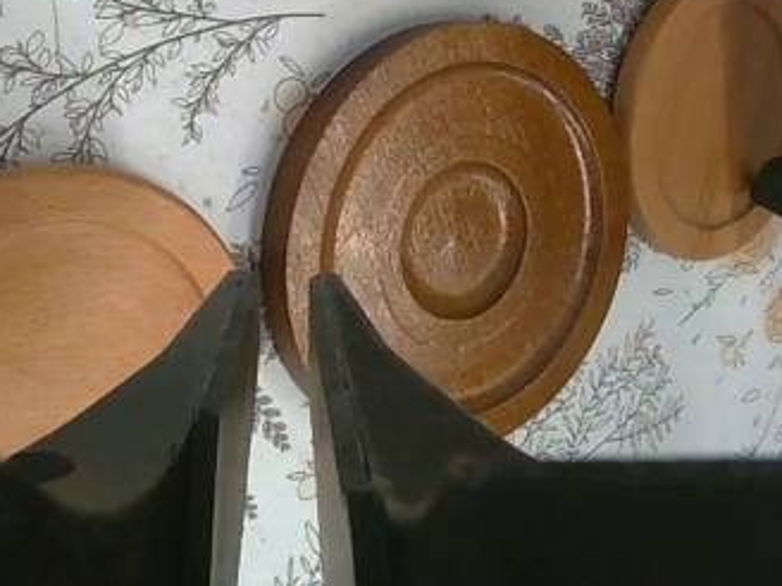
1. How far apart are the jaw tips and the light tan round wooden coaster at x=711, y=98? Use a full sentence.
From the fingertips, the distance to the light tan round wooden coaster at x=711, y=98 comes to 184 millimetres.
